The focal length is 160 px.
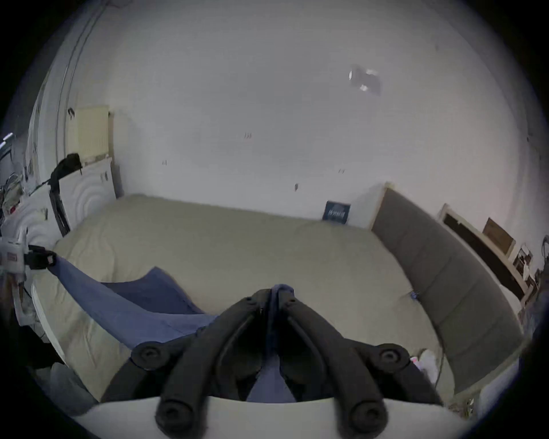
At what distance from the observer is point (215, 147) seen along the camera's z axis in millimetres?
928

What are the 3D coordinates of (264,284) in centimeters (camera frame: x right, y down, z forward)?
(-3.9, 24.1, 57.2)

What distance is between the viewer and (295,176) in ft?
3.259

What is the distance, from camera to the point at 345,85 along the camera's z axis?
71.0 cm

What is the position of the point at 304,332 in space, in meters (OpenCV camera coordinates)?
(0.013, 0.051, 0.062)

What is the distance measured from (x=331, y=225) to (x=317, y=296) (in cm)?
66.4

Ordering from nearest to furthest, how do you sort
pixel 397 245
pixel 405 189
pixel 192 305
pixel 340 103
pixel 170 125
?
1. pixel 192 305
2. pixel 397 245
3. pixel 340 103
4. pixel 170 125
5. pixel 405 189

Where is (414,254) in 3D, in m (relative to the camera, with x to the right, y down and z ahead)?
(0.630, 0.157, 0.541)

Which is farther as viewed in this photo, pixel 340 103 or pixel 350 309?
pixel 340 103

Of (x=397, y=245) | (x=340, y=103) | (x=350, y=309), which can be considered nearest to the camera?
(x=350, y=309)

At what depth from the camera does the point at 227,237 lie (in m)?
0.817

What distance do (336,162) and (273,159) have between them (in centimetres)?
40.1

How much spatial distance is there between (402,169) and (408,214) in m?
0.492

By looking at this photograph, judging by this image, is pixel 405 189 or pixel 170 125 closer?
pixel 170 125

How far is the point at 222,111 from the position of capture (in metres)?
0.827

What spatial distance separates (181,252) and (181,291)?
0.233 metres

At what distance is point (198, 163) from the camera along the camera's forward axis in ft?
3.197

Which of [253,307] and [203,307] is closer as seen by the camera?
[253,307]

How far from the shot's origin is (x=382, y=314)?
44.6cm

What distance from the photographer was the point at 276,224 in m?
1.026

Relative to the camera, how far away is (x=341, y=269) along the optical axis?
685 millimetres

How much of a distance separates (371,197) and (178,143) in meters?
1.398

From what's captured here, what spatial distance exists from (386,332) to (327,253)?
485 mm
